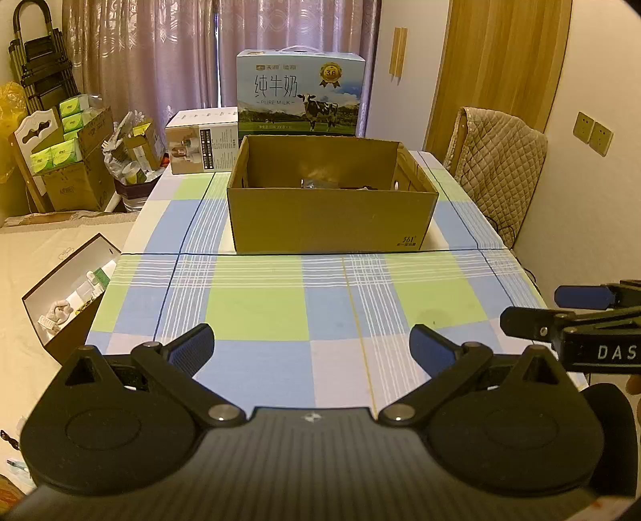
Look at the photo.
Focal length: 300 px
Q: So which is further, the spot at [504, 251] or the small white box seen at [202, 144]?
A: small white box seen at [202, 144]
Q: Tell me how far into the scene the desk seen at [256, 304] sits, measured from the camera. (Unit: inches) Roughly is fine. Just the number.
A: 17
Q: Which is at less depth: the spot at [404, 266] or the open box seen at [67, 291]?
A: spot at [404, 266]
